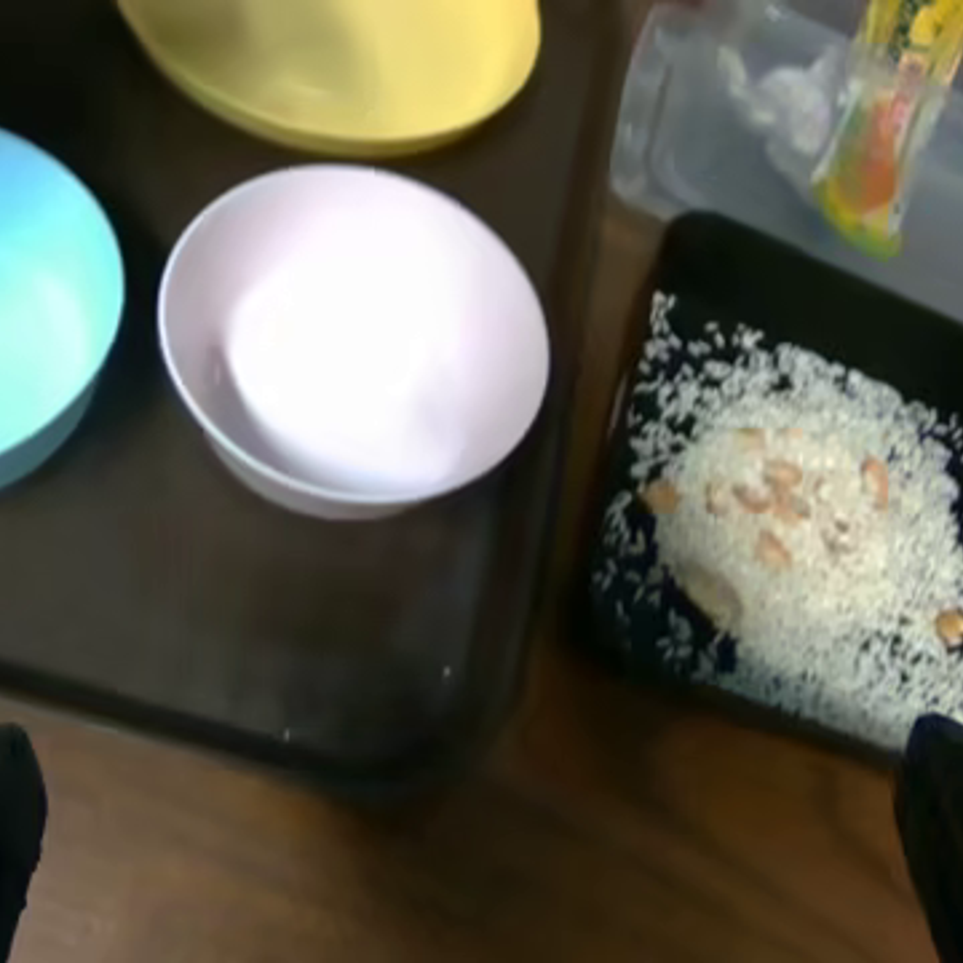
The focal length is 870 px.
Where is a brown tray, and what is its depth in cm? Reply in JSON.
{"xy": [279, 637], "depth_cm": 26.8}
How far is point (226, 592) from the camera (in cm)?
26.9
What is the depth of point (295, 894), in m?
0.242
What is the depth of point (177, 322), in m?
0.259
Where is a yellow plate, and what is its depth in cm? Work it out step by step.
Position in the image: (357, 78)
Edge pixels: (172, 78), (525, 78)
Apparent span = 525 - 172 = 353 px
Physical span ≈ 14.6 cm
Depth = focal length · physical span / apparent span = 870 · 14.6 / 353 = 36.0 cm
